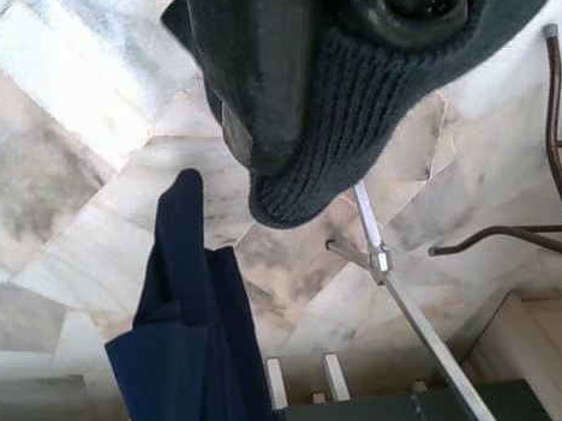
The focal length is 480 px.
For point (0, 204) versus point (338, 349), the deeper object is point (338, 349).
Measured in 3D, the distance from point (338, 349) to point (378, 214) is 55.7 cm.
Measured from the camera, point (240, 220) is 108.3 cm away.
